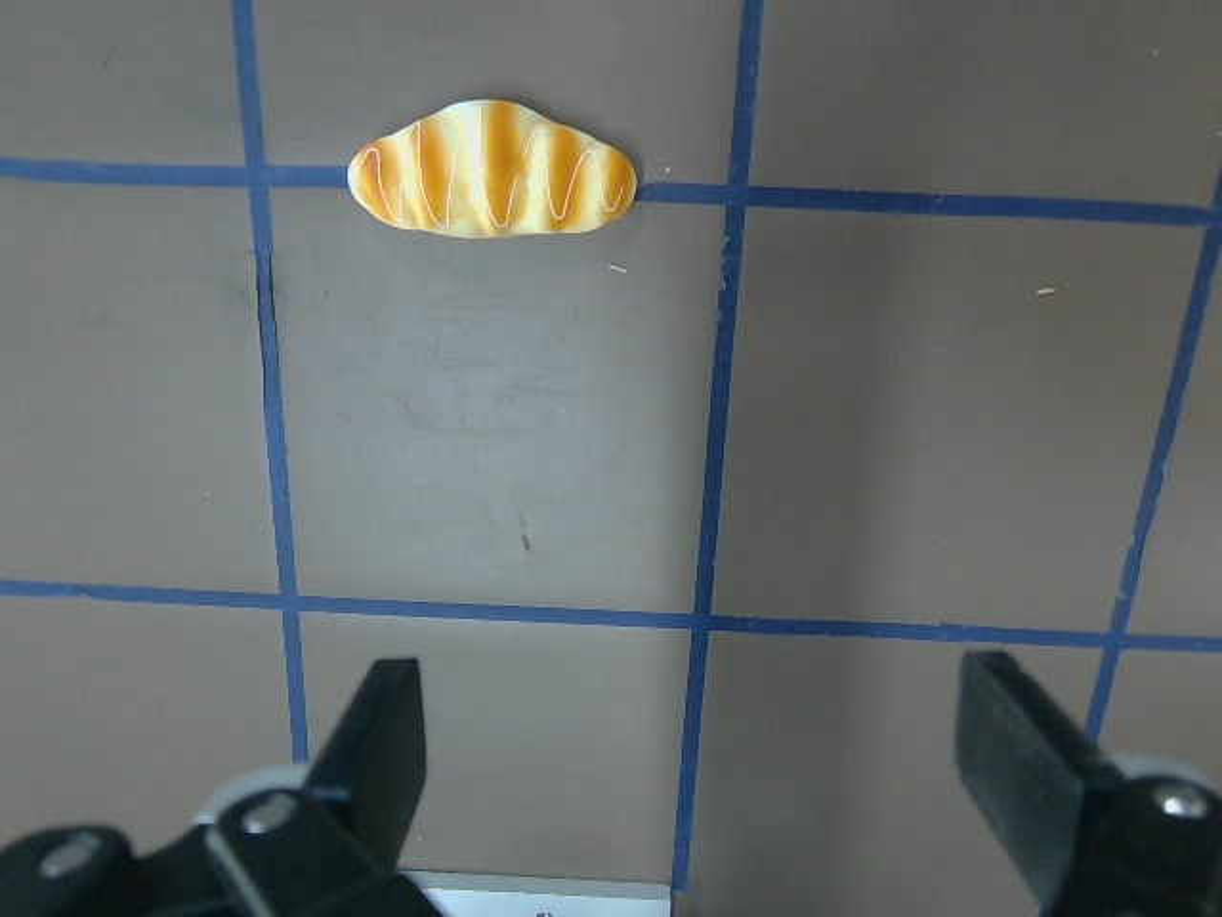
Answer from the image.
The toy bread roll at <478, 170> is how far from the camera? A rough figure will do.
I'd estimate 0.40 meters.

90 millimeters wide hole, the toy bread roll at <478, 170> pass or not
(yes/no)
Yes.

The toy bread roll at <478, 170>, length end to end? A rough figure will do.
Around 0.13 meters, longest side.

